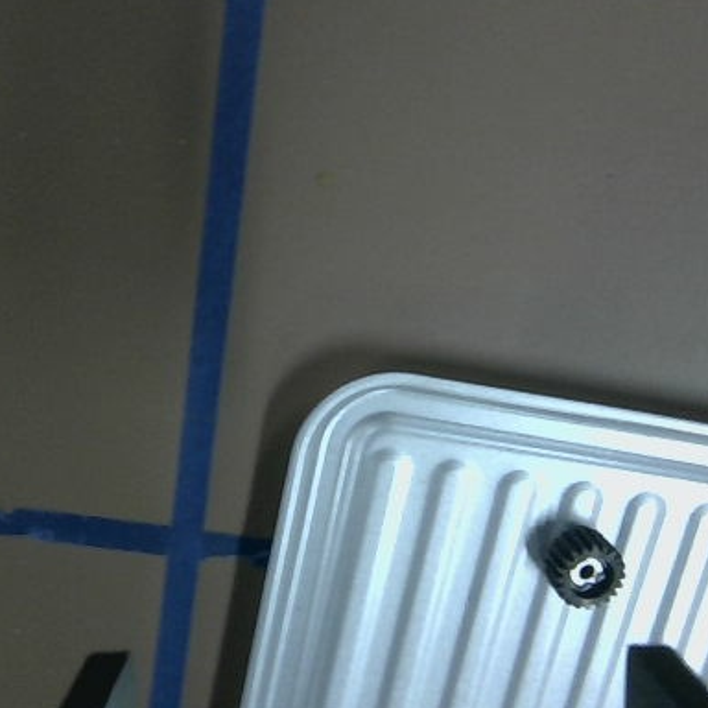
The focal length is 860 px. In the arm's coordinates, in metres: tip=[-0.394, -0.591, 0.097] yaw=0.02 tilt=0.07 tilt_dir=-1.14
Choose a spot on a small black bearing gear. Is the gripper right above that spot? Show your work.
Small black bearing gear: at (585, 565)
Where the gripper would land: (342, 501)
Error right in the image ≈ 0.070 m
Error up in the image ≈ -0.019 m
Image right, in the arm's axes = (cos(yaw), sin(yaw)) = (cos(0.02), sin(0.02)) = (1.000, 0.020)
Image up, in the arm's axes = (-sin(yaw), cos(yaw)) = (-0.020, 1.000)
Move = error right × image right + error up × image up = 0.070 × (1.000, 0.020) + (-0.019) × (-0.020, 1.000) = (0.070, -0.018) m
Target = tip + move = (-0.394, -0.591) + (0.070, -0.018) = (-0.324, -0.609) m
Length of the move = √(0.070² + (-0.018)²) = 0.072 m
Lined up (within 0.02 m)? 0.072 ≥ 0.02, so no
